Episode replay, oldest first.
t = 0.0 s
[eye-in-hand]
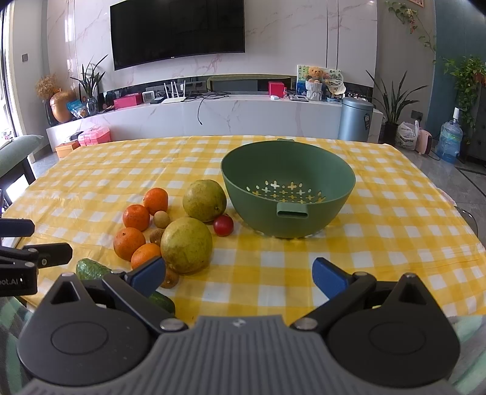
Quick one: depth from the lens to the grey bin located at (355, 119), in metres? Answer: 1.43 meters
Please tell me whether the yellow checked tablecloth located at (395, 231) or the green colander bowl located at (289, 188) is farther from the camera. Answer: The green colander bowl
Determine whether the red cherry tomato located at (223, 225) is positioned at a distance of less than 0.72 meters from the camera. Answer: Yes
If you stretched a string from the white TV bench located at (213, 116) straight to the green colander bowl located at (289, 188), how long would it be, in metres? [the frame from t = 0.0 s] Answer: 1.53 meters
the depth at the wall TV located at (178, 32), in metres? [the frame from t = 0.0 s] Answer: 1.47 meters
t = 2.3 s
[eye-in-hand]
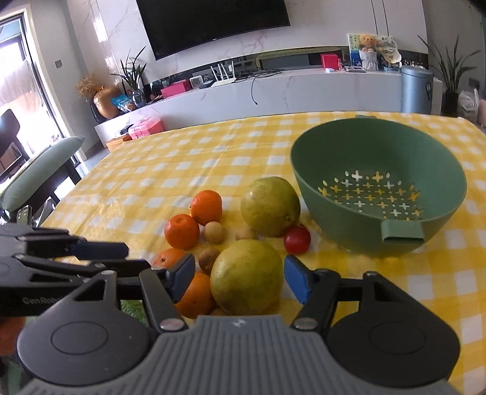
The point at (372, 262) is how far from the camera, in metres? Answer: 0.20 meters
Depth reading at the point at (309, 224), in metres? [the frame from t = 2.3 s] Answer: 0.26 meters
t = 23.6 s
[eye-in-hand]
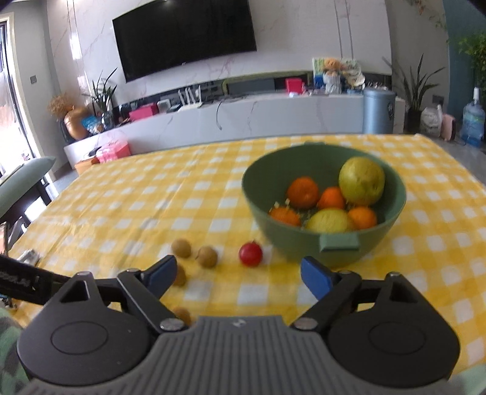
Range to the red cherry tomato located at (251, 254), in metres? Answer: 0.26 meters
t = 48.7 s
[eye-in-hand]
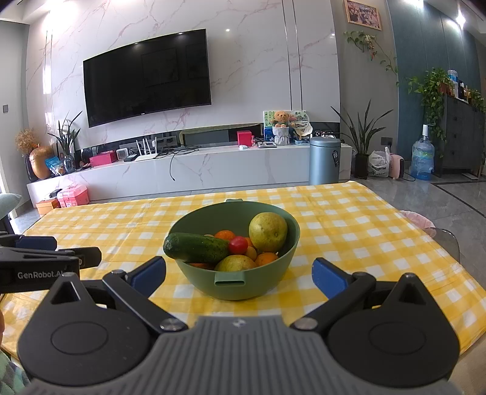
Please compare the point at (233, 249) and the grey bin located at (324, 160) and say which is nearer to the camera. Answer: The point at (233, 249)
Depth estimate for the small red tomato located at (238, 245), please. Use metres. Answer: 0.33 meters
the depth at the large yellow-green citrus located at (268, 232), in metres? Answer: 0.33 meters
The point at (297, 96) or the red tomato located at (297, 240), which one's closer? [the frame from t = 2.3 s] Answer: The red tomato located at (297, 240)
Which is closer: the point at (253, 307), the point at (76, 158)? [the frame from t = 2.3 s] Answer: The point at (253, 307)
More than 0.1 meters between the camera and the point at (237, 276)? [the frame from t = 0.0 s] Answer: Yes
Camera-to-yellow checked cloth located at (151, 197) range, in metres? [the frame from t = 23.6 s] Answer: 0.44 meters
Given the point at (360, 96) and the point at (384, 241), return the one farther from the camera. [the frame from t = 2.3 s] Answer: The point at (360, 96)
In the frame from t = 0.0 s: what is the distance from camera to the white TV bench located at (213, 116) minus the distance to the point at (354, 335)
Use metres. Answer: 1.70 meters
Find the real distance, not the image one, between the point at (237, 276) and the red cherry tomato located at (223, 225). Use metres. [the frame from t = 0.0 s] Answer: 0.08 meters
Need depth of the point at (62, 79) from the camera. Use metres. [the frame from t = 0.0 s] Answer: 1.72 meters
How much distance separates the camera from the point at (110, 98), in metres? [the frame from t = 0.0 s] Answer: 1.95 meters
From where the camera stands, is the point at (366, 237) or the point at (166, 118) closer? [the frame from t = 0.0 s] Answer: The point at (366, 237)
